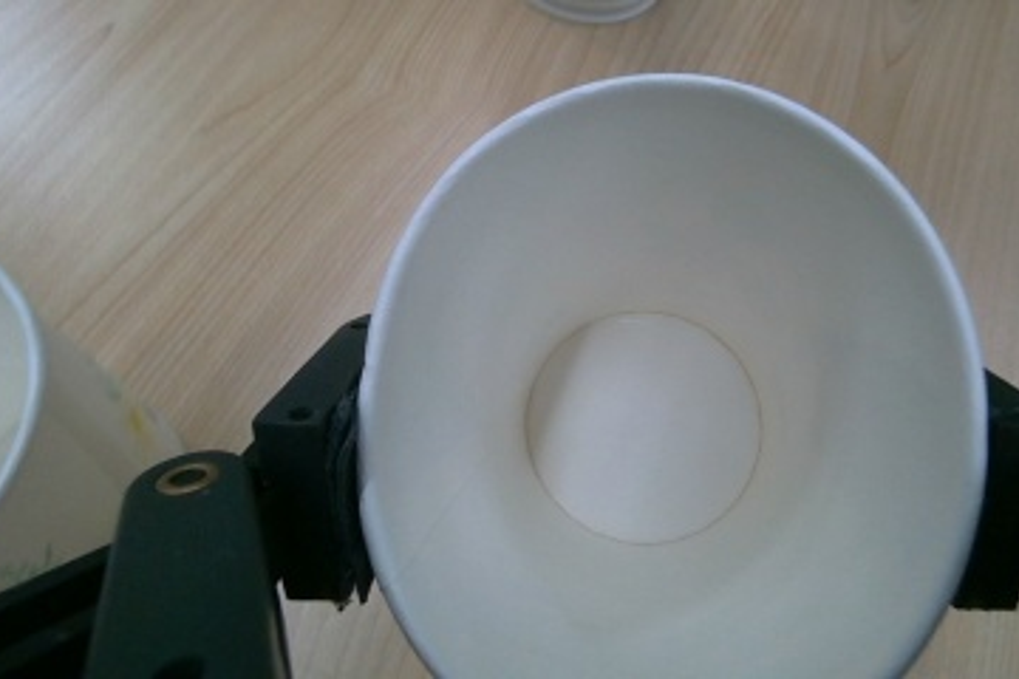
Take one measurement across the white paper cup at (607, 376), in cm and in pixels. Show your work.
True size ≈ 7.2 cm
Edges: (363, 376), (980, 376)
Size in pixels = 980 - 363 = 617 px
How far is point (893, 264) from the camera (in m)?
0.076
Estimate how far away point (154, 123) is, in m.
0.216
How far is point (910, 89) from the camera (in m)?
0.265
